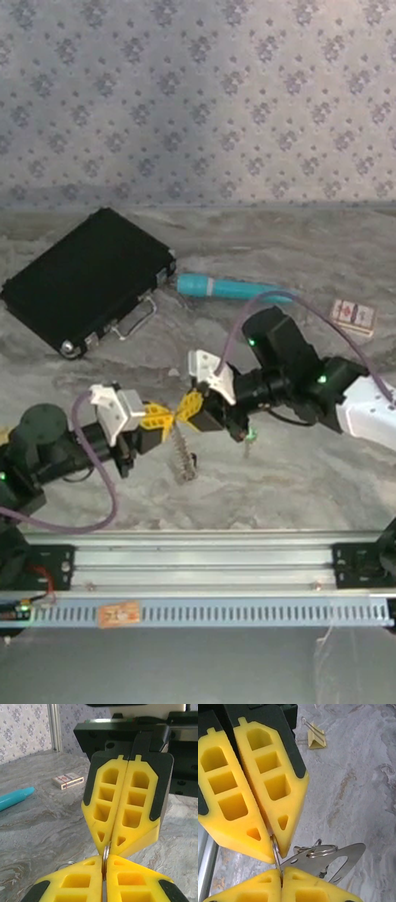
the yellow binder clip at (316, 737) z distance from camera: 404 millimetres
point (366, 887) z distance from camera: 256 millimetres
point (316, 840) z distance from camera: 296 millimetres
point (346, 803) z distance from camera: 329 millimetres
point (314, 718) z distance from camera: 469 millimetres
